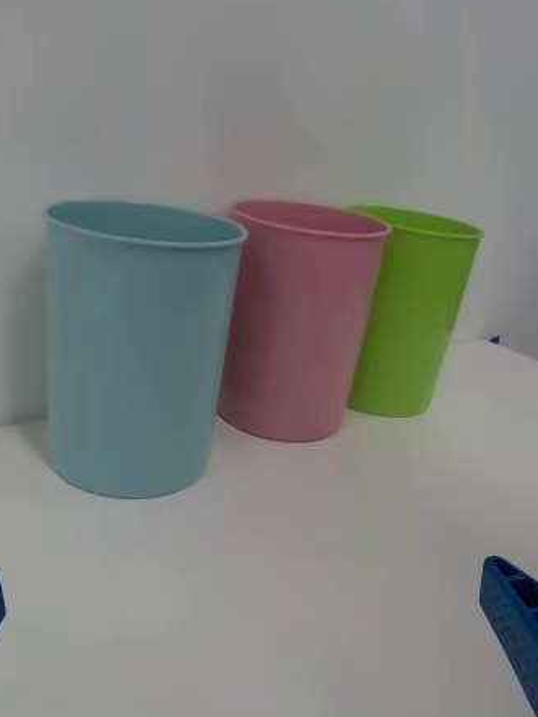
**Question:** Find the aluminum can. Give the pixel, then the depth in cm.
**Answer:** No aluminum can in view, so I can't say.

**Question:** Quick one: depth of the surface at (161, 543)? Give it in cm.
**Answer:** From the viewpoint of this photo, the surface at (161, 543) is 48.8cm away.

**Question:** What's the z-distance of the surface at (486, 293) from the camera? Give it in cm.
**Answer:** The distance between the lens and the surface at (486, 293) is 106.2cm.

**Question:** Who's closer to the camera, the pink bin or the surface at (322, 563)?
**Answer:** Comparing how far the pink bin and the surface at (322, 563) are from the camera, the nearer is the surface at (322, 563).

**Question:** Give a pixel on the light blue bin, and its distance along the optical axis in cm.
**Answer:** (137, 347), 48.4cm

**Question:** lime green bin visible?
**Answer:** yes

